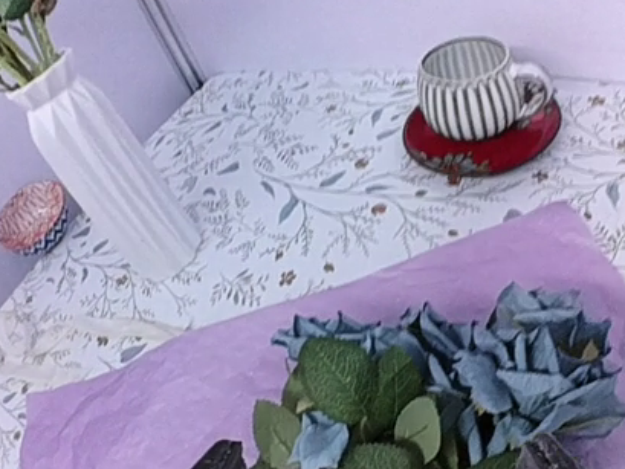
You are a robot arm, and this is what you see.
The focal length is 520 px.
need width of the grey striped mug 10.5 cm
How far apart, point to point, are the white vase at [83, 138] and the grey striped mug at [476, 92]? 33.9 cm
